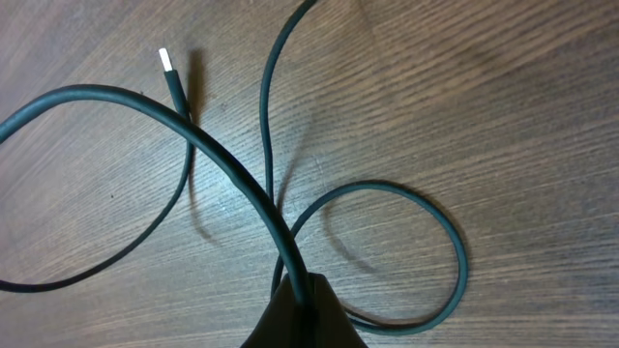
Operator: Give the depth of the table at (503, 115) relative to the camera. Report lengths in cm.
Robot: 12.7 centimeters
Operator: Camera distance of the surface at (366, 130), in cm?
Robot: 15.4 centimeters
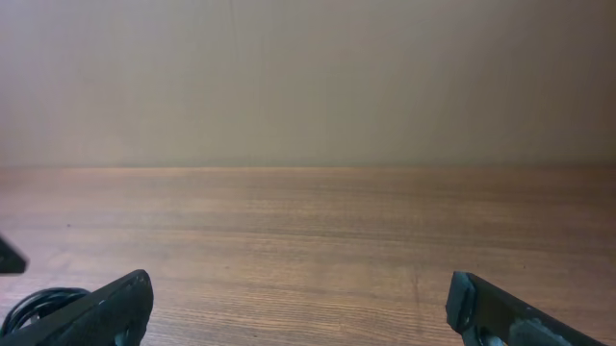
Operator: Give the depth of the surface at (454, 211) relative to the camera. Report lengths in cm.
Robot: 45.4 centimeters
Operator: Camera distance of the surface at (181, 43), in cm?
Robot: 57.9 centimeters
